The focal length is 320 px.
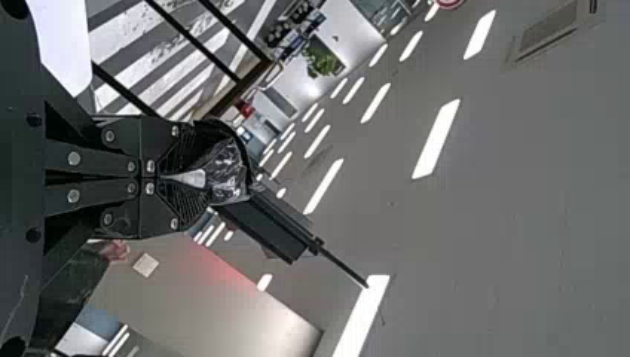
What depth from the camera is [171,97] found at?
4.495m

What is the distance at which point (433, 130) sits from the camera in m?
3.857

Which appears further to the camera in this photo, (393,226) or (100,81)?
(393,226)

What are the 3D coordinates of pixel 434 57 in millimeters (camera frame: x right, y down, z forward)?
(2139, -2157, 5744)

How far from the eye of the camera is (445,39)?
235.86 inches

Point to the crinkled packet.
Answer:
(229, 170)

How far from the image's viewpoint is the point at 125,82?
2890mm

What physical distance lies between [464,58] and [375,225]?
297.8cm

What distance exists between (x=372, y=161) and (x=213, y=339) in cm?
319.1

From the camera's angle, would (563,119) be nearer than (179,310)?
No

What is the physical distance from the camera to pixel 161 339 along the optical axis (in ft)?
6.763

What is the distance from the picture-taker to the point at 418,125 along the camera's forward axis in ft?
14.185

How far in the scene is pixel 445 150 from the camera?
11.157 ft

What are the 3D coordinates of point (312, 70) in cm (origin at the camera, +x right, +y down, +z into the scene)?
(-7.8, -318.8, 959.8)

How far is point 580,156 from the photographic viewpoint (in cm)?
210.9

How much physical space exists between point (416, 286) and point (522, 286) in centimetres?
76.2

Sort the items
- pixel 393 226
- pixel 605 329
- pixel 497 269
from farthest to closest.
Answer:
pixel 393 226
pixel 497 269
pixel 605 329

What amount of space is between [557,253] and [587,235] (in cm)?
17.3
